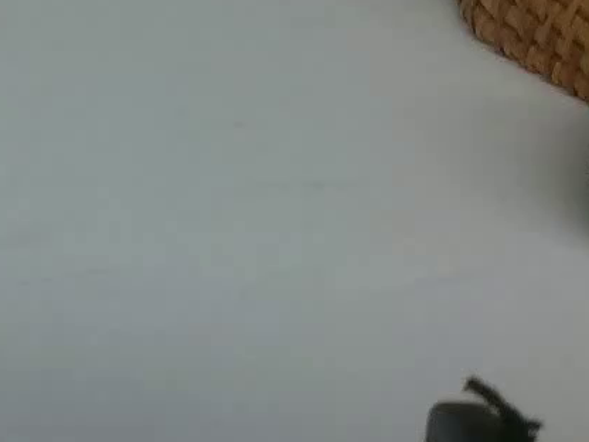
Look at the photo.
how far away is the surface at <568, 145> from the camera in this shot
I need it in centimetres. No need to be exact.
30 cm

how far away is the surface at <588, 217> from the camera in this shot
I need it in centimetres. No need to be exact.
29 cm

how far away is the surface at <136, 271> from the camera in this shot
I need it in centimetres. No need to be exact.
26 cm

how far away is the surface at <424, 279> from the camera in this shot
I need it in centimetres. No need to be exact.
27 cm

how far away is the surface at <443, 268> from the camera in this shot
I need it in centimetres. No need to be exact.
27 cm

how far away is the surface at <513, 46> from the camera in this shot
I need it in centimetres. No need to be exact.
32 cm

